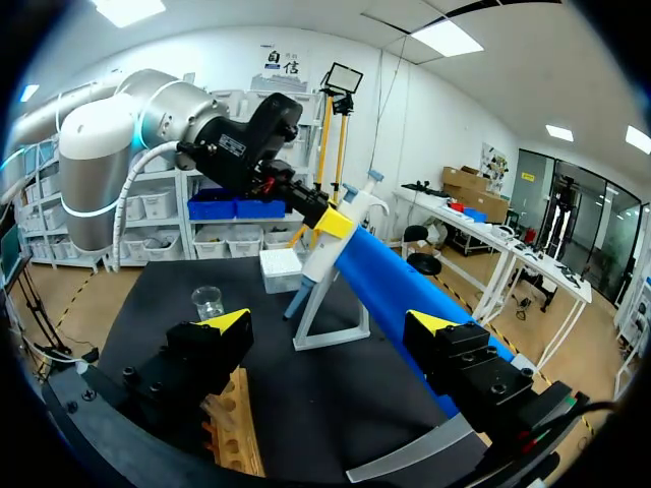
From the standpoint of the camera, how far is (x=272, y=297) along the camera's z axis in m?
0.527

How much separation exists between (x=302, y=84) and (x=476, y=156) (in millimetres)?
3205

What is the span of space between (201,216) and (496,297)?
2477 millimetres

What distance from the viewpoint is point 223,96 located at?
124.8 centimetres

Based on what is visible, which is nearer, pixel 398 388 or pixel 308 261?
pixel 308 261

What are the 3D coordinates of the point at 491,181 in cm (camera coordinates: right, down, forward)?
(330.7, -114.6, 336.4)

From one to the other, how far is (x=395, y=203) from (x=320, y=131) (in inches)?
58.03

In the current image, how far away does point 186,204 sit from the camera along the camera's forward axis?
1.504m

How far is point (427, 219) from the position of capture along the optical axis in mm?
3028

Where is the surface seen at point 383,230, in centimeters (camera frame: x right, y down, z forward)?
(75.3, -10.2, 293.8)

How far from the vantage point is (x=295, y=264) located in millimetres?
567

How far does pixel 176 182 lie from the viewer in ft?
4.593

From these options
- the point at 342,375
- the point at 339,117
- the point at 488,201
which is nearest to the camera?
the point at 342,375

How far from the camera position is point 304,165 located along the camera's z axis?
2.143 meters

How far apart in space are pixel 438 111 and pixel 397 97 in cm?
79.5

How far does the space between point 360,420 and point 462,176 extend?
324.3cm

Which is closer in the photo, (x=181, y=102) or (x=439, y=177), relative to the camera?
(x=181, y=102)

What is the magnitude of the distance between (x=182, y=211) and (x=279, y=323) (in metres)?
1.619

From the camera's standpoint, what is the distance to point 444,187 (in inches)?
118.62

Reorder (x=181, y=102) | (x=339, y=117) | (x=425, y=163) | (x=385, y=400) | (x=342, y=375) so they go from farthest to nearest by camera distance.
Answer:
(x=425, y=163) → (x=339, y=117) → (x=342, y=375) → (x=385, y=400) → (x=181, y=102)

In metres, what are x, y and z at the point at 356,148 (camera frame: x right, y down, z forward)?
(0.309, -1.033, 2.345)

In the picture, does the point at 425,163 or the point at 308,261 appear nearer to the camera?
the point at 308,261

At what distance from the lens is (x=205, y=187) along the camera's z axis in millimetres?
1977
